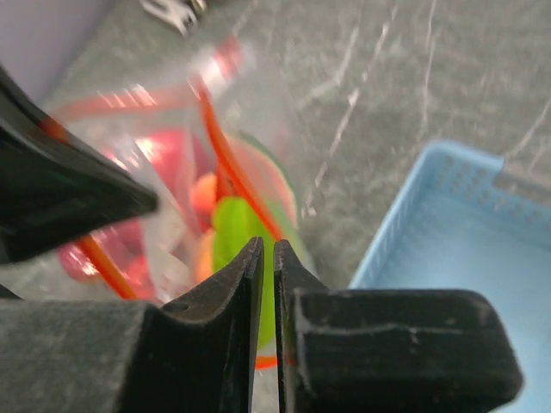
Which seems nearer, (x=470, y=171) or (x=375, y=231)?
(x=470, y=171)

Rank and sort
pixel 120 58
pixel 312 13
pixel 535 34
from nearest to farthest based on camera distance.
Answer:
pixel 535 34
pixel 312 13
pixel 120 58

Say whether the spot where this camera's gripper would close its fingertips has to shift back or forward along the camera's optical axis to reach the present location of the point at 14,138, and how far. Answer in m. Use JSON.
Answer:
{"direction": "back", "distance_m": 0.020}

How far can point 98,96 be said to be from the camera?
1.808 ft

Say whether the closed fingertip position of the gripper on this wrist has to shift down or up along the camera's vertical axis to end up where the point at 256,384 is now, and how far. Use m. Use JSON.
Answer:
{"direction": "down", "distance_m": 0.170}

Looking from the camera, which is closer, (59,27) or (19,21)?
(19,21)

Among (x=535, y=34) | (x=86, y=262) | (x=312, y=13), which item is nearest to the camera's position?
(x=86, y=262)

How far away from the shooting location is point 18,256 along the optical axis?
0.519 ft

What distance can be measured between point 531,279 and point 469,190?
0.103 metres

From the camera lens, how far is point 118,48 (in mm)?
582

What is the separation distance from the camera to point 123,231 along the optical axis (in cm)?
36.8

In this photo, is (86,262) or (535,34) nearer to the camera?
(86,262)

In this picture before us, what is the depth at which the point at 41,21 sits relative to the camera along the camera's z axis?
0.563 metres

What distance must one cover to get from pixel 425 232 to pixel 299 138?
192 millimetres

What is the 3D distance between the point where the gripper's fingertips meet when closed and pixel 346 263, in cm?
23.8

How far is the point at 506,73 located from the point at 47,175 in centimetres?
47.7

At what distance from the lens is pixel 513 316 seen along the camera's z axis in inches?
12.45

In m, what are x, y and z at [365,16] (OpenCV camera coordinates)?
(0.120, -0.270, 0.483)

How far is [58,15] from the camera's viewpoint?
582 mm

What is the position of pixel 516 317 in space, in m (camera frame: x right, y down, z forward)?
(0.221, 0.107, 0.315)

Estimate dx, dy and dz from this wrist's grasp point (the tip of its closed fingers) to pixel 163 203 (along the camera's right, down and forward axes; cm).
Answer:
(-7.1, -1.7, 6.1)

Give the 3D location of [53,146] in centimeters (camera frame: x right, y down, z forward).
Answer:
(-10.2, -2.6, 14.9)

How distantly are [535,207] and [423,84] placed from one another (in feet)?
0.668

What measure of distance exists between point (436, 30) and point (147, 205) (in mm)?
445

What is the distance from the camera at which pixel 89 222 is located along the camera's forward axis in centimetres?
17.9

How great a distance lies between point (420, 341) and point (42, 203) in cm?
17.9

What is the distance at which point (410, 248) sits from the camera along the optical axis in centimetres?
35.8
